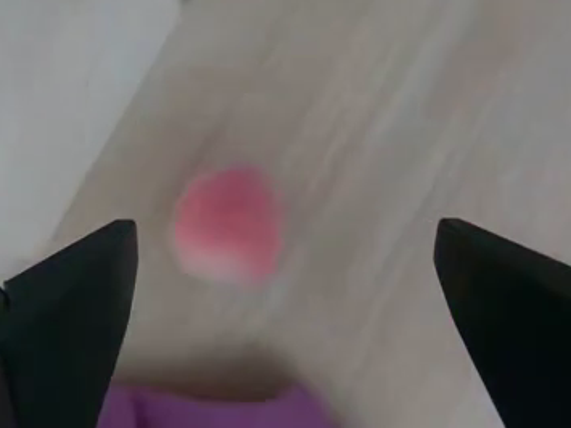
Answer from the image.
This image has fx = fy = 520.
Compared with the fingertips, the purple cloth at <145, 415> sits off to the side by 3.8 cm to the left.
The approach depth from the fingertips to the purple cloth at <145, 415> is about 1.7 cm.
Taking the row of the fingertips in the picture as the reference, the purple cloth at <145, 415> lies below it.
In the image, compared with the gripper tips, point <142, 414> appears lower.
